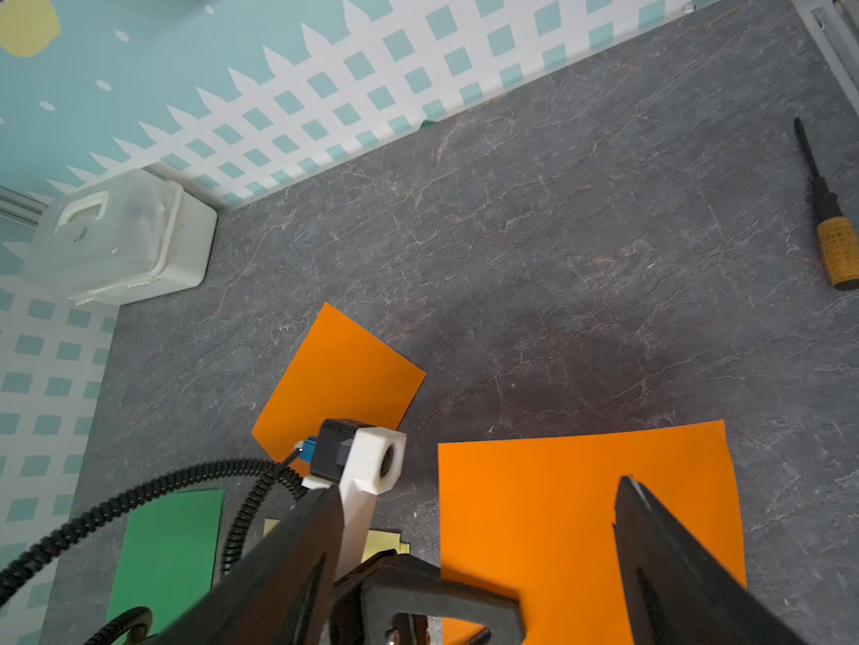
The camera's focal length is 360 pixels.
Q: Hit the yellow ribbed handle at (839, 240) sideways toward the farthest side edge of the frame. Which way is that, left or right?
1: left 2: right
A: 1
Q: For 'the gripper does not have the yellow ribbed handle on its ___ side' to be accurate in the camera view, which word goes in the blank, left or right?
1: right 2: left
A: 2
